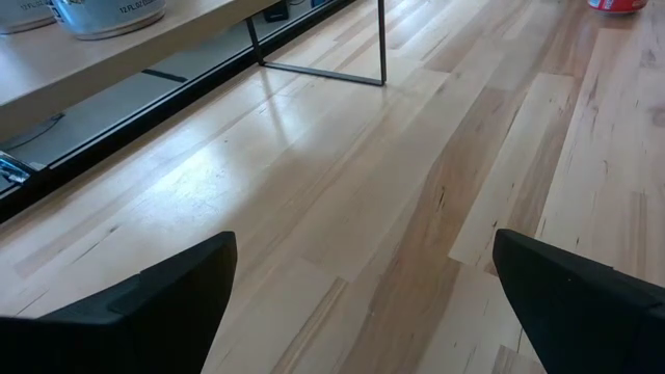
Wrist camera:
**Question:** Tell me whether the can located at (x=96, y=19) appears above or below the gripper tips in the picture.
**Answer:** above

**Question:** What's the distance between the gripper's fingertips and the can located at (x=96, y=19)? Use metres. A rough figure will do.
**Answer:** approx. 0.18 metres

